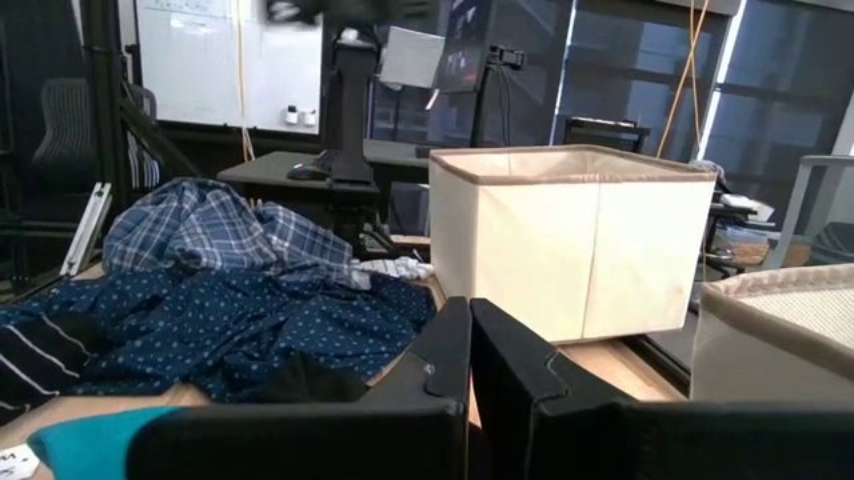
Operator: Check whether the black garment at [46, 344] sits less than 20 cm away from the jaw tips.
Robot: nope
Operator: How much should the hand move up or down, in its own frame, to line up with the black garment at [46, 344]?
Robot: 15.1 cm down
